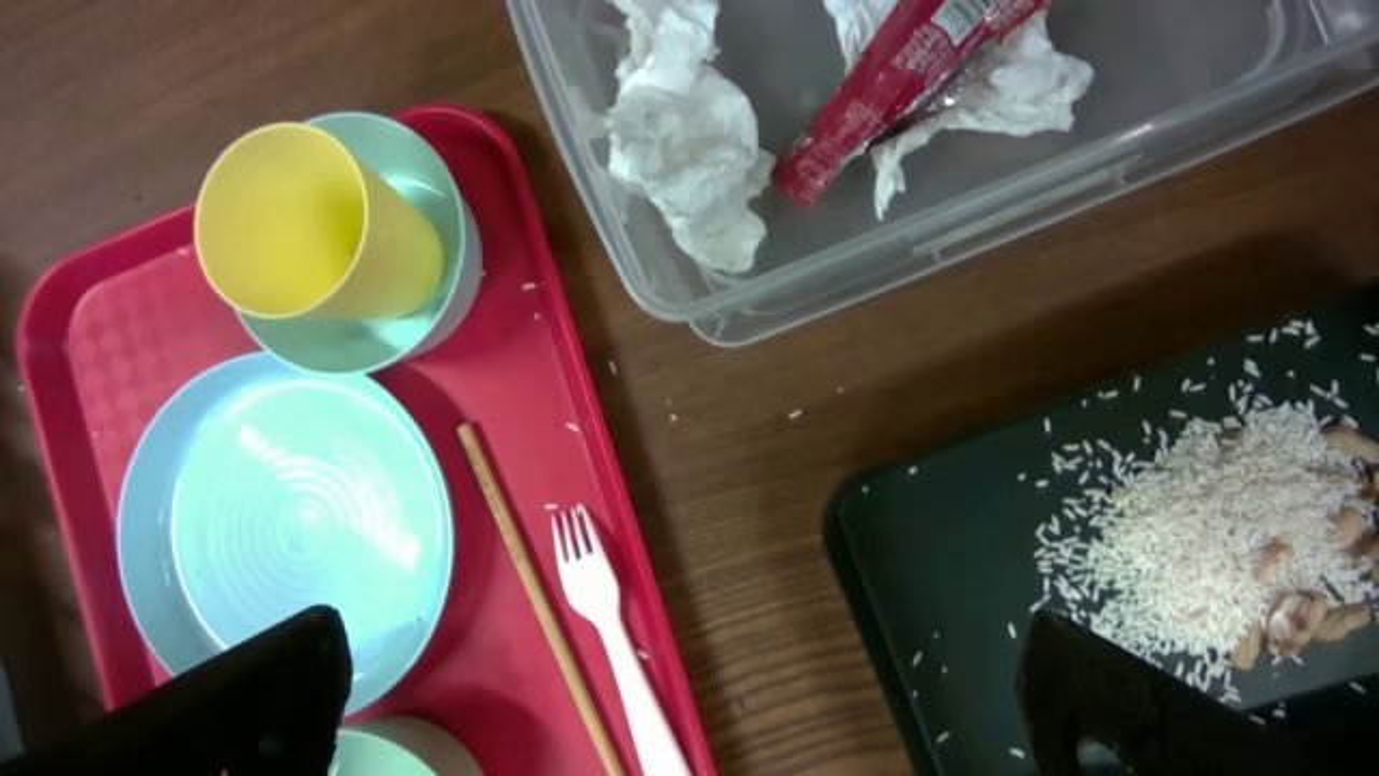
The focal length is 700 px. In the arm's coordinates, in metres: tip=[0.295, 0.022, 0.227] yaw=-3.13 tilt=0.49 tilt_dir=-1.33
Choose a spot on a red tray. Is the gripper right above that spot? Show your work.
Red tray: pixel (126, 324)
Spot straight below the gripper: (748, 483)
Offset right in the image ≈ -0.339 m
Offset up in the image ≈ 0.081 m
Image right, in the arm's axes = (cos(yaw), sin(yaw)) = (cos(-3.13), sin(-3.13)) = (-1.000, -0.012)
Image up, in the arm's axes = (-sin(yaw), cos(yaw)) = (0.012, -1.000)
Move = offset right × image right + offset up × image up = -0.339 × (-1.000, -0.012) + 0.081 × (0.012, -1.000) = (0.340, -0.077) m
New position = tip + move = (0.295, 0.022) + (0.340, -0.077) = (0.635, -0.055) m
Length of the move = √(0.340² + (-0.077)²) = 0.349 m
Lined up (within 0.02 m)? 0.349 ≥ 0.02, so no
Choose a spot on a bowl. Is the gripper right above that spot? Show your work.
Bowl: pixel (285, 503)
Spot straight below the gripper: (748, 483)
Offset right in the image ≈ -0.237 m
Offset up in the image ≈ -0.014 m
Image right, in the arm's axes = (cos(yaw), sin(yaw)) = (cos(-3.13), sin(-3.13)) = (-1.000, -0.012)
Image up, in the arm's axes = (-sin(yaw), cos(yaw)) = (0.012, -1.000)
Move = offset right × image right + offset up × image up = -0.237 × (-1.000, -0.012) + (-0.014) × (0.012, -1.000) = (0.237, 0.017) m
New position = tip + move = (0.295, 0.022) + (0.237, 0.017) = (0.532, 0.039) m
Length of the move = √(0.237² + 0.017²) = 0.238 m
Lined up (within 0.02 m)? 0.238 ≥ 0.02, so no
